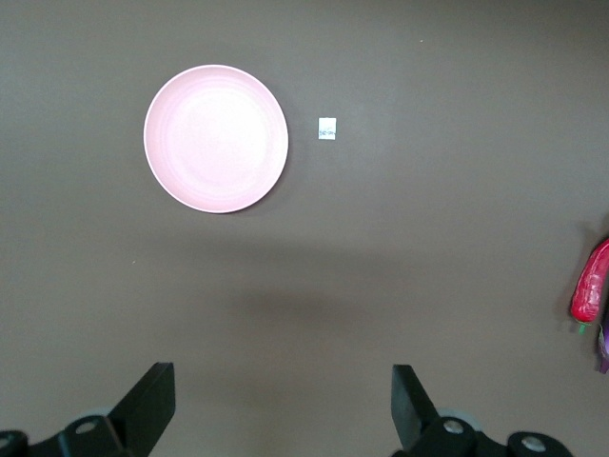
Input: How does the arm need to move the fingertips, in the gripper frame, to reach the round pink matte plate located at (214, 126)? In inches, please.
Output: left by 4.8, then up by 7.1, then forward by 14.7
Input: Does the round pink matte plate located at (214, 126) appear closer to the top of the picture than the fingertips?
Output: yes
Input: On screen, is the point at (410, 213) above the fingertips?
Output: yes
